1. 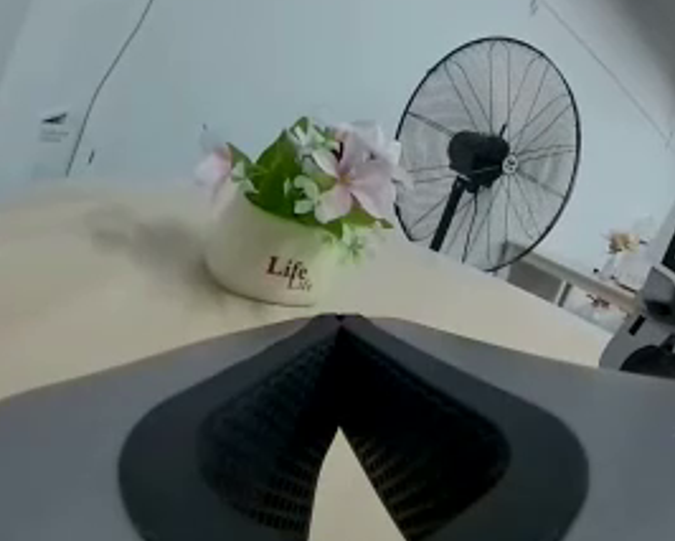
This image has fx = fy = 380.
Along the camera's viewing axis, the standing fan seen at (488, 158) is 118.3 centimeters out.
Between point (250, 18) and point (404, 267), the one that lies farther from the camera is point (250, 18).
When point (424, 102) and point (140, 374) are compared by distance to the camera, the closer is point (140, 374).
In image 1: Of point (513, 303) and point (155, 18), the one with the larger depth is point (155, 18).
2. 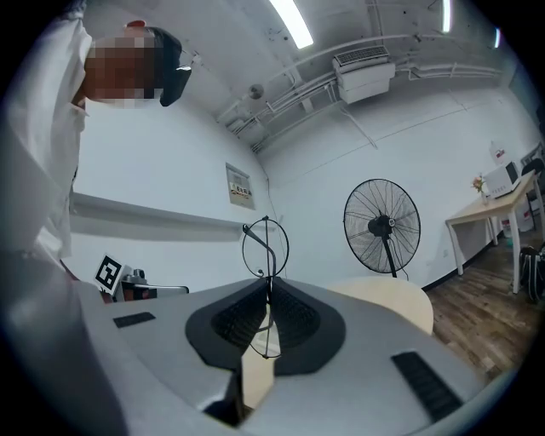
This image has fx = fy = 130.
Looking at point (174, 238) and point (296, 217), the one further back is point (296, 217).
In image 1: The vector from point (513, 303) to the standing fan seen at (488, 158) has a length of 64.7 centimeters.
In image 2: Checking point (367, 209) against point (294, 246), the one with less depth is point (367, 209).
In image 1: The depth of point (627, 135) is 264.4 centimeters.
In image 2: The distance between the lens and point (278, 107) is 170.3 centimeters.
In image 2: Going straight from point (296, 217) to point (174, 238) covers 159.8 centimeters.
